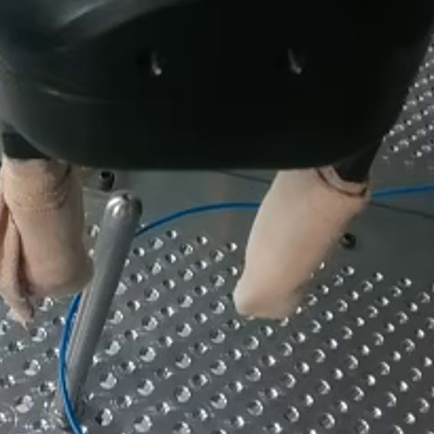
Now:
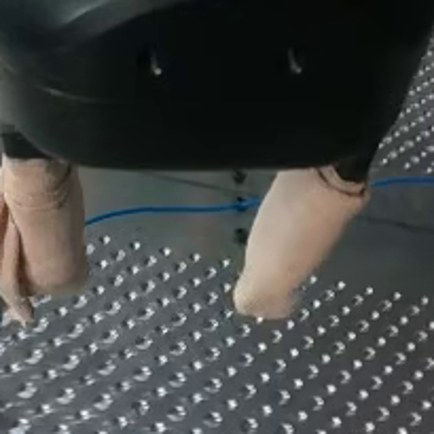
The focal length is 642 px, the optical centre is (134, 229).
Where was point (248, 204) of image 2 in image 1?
hidden
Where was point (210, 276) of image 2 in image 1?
hidden
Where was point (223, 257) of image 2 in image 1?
hidden
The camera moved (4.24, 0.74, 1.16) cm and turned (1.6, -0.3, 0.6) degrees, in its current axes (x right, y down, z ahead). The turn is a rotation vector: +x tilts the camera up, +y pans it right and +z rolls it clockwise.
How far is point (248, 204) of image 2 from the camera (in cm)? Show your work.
Match in image 1: hidden, so can't triangulate
Depth ≈ 45.8 cm
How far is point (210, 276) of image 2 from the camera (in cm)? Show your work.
Match in image 1: hidden, so can't triangulate
Depth ≈ 41.3 cm
